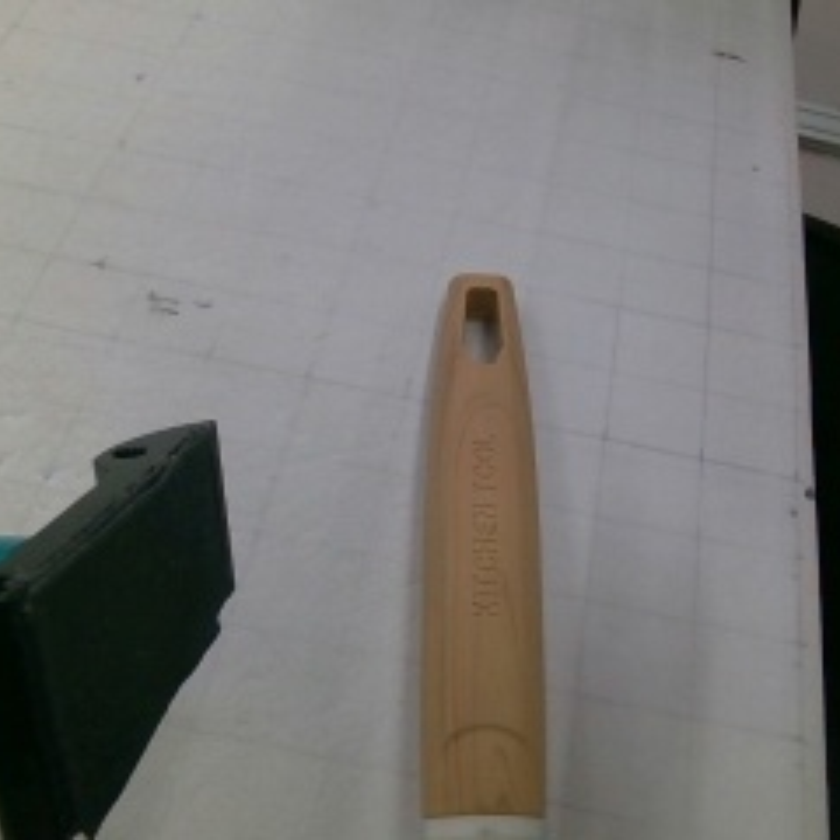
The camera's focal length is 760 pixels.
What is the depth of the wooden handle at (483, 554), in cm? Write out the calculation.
Actual size ≈ 2.2 cm
Edges: (425, 554), (537, 554)
Apparent size = 537 - 425 = 112 px
Distance from the camera = focal length · actual size / apparent size = 760 · 2.2 / 112 = 14.9 cm
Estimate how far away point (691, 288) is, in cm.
20.4
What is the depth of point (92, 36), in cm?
22.9
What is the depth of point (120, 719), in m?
0.068
